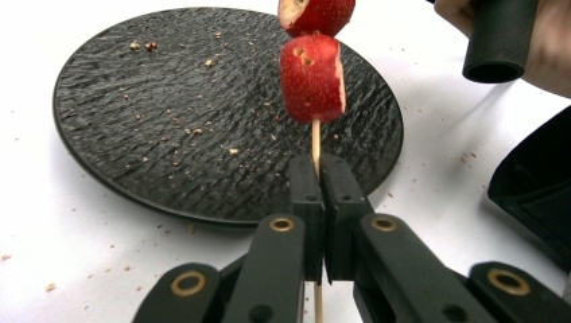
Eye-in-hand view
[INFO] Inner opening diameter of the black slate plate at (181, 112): 7.5 inches
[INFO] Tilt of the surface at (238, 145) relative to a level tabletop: 4°
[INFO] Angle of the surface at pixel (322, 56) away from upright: 55°
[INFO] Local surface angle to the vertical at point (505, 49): 50°
